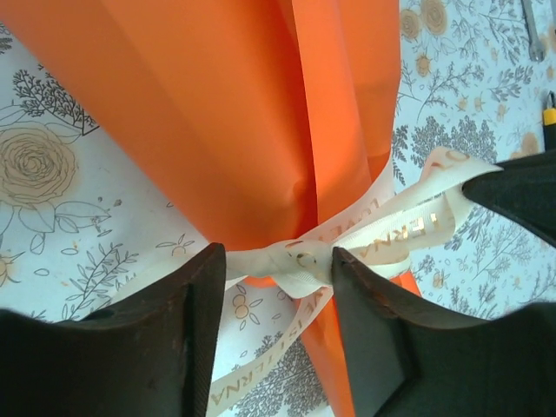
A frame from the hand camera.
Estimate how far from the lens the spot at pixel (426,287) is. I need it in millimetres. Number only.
319
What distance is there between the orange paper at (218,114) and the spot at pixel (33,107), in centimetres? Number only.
10.4
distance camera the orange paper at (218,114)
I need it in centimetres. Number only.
13.9
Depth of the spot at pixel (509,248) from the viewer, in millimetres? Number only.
394
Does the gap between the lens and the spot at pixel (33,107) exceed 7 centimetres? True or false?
true
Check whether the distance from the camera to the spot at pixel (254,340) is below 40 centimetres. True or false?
true
